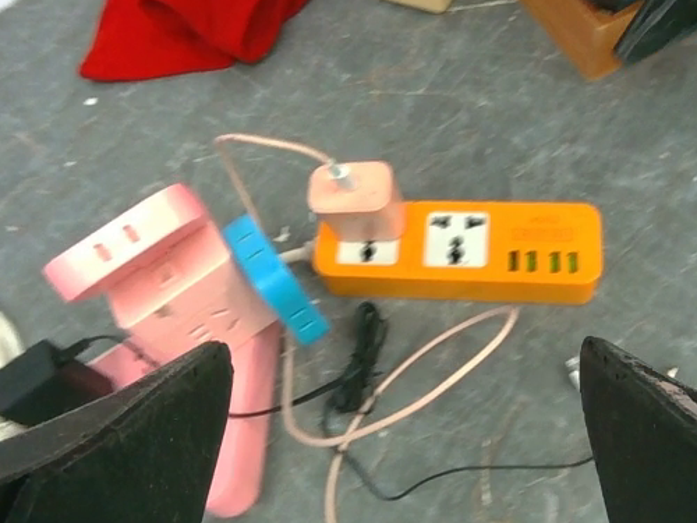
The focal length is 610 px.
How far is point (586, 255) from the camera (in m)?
0.32
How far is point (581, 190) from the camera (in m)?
0.37
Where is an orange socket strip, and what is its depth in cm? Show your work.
Position in the image: (481, 250)
Edge pixels: (315, 249), (601, 253)
Apparent size = sqrt((601 - 315)^2 + (253 - 249)^2) = 286 px
Actual size: about 15.7 cm
Depth = focal length * actual size / apparent size = 610 * 15.7 / 286 = 33.5 cm
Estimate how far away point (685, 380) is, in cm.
32.2
